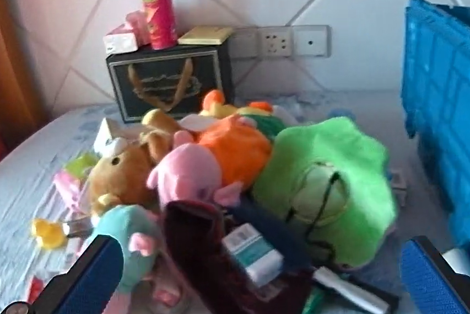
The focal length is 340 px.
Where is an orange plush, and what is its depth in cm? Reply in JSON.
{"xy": [235, 148], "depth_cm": 46.9}
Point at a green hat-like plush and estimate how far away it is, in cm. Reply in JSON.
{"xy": [324, 186], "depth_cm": 43.1}
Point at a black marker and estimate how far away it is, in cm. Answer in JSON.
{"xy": [357, 294], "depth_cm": 32.4}
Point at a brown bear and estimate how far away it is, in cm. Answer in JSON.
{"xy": [120, 171], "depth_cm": 43.7}
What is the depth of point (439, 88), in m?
0.408
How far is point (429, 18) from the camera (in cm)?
43.0
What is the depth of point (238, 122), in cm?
49.5
